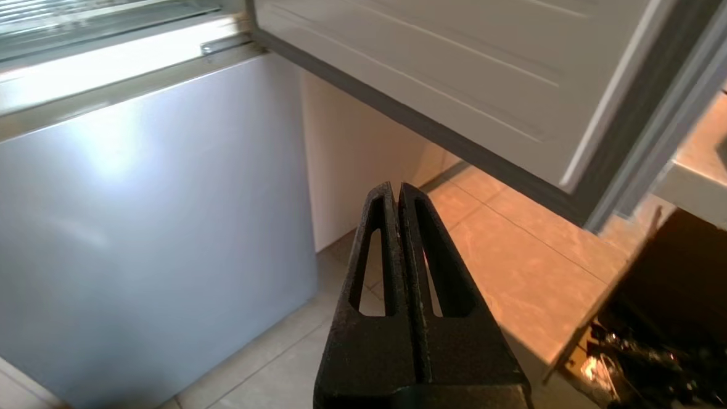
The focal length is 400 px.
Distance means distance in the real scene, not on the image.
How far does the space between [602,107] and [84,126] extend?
23.67 inches

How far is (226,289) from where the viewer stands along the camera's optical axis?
2.916 feet

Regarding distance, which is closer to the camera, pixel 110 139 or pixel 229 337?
pixel 110 139

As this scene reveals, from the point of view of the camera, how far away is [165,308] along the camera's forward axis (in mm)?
795

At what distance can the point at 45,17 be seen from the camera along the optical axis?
1.758ft

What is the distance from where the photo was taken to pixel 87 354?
0.73 m

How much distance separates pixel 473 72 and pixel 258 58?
1.353ft

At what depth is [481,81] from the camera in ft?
1.20

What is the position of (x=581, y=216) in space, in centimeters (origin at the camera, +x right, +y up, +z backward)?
(19.7, -1.1, -35.9)

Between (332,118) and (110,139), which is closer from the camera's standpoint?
(110,139)

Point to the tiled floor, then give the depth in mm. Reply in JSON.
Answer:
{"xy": [521, 276], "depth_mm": 1264}

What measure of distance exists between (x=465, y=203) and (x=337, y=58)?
3.595ft

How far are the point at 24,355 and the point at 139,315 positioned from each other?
17.2 cm

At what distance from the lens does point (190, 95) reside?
1.988 feet

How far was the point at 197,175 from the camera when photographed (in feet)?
2.25

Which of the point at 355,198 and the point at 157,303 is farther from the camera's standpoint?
the point at 355,198

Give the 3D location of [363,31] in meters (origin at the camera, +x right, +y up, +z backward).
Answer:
(0.000, 0.187, -0.430)

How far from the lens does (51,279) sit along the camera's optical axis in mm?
603
